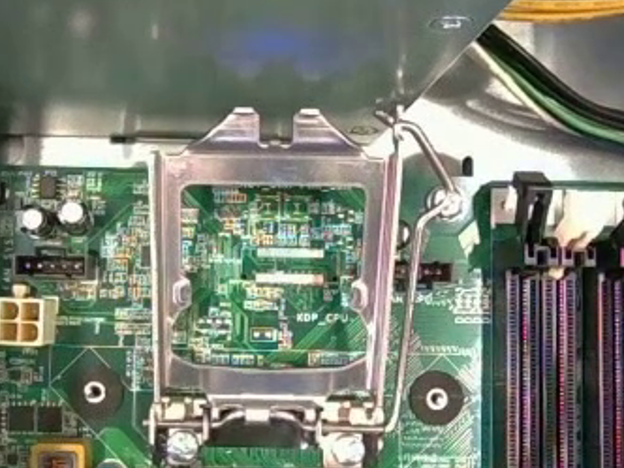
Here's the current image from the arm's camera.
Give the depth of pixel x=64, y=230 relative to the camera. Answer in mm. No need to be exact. 159
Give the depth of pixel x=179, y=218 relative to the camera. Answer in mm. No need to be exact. 149
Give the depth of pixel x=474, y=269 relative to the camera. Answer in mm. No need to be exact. 172
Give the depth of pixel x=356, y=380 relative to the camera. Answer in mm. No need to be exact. 162
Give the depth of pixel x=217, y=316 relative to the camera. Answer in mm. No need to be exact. 163
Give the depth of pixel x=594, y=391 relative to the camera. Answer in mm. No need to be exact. 168
